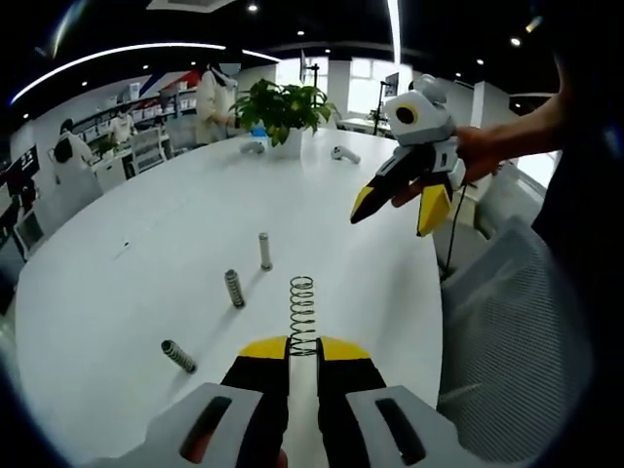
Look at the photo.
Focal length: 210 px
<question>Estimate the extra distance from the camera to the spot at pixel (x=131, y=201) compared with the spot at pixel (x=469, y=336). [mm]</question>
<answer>302 mm</answer>
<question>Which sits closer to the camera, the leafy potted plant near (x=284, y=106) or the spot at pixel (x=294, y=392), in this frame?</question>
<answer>the spot at pixel (x=294, y=392)</answer>
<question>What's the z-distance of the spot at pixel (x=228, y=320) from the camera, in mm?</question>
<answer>225 mm</answer>
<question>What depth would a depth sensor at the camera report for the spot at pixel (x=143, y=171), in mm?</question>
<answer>2023 mm</answer>
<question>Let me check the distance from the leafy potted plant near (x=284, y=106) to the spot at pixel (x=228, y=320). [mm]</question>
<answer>695 mm</answer>
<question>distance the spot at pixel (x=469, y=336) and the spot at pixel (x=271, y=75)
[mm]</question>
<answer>6566 mm</answer>
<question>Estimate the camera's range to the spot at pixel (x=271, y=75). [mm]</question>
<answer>4393 mm</answer>
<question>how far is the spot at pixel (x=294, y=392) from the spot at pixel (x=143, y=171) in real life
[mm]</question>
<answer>3086 mm</answer>
